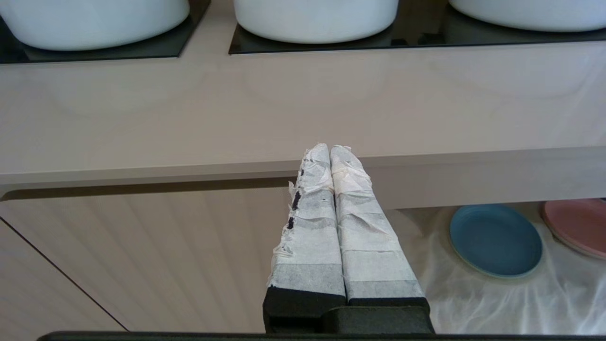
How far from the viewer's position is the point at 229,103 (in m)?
0.406

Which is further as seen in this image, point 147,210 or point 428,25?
point 428,25

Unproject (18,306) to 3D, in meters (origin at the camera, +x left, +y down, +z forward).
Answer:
(0.471, 0.219, 0.512)

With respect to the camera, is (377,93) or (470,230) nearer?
(377,93)

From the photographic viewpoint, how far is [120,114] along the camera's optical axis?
1.292ft

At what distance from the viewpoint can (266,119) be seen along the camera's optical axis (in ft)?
1.243

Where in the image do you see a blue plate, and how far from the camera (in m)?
(495, 238), 0.726 m

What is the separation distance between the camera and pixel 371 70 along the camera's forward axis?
0.472 metres

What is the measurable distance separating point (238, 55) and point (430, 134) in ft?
1.104

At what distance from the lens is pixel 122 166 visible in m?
0.324

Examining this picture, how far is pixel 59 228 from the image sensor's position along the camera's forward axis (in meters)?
0.380

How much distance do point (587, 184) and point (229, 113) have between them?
0.460 meters

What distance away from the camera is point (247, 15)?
0.539m

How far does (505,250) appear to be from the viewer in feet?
2.303

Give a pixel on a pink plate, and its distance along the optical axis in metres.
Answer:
(575, 224), 0.743 metres

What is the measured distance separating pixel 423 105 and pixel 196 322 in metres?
0.542

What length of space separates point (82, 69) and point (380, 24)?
49.9 cm

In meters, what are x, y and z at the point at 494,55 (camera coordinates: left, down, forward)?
(-0.309, -0.191, 0.500)

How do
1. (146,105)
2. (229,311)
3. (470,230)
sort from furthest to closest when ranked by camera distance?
(470,230) → (229,311) → (146,105)
